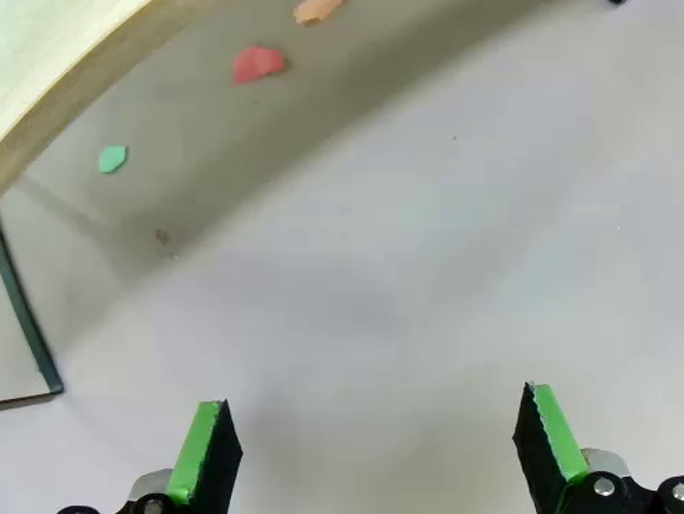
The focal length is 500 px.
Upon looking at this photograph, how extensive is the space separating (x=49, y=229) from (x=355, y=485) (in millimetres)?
230

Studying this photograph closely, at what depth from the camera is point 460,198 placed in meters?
0.231

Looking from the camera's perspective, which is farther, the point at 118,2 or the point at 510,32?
the point at 510,32

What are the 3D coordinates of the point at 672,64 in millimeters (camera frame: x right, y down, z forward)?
(178, -108, 219)

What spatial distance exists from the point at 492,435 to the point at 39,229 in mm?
283

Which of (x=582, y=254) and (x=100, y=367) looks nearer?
(x=582, y=254)

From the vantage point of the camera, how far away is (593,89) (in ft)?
0.740

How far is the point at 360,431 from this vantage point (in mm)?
227

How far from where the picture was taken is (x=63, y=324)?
263mm

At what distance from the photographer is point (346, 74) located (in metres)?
0.249

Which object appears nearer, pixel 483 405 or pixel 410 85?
pixel 483 405

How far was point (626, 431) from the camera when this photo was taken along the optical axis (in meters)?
0.205

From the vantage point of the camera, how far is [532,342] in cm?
21.8

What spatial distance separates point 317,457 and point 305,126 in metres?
0.164

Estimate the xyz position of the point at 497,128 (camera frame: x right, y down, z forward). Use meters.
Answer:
(0.075, -0.063, 0.232)

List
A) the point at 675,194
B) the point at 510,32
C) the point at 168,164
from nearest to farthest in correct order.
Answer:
the point at 675,194
the point at 510,32
the point at 168,164

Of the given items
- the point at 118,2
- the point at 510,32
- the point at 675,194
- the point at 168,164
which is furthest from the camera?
the point at 168,164

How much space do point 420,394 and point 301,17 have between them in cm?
20.7

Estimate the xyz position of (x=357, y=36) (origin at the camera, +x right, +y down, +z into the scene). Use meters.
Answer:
(0.007, -0.117, 0.250)

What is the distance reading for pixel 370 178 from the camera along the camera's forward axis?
0.240m

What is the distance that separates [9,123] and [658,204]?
0.854 feet

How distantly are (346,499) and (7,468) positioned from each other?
231mm

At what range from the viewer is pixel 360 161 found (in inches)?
9.52
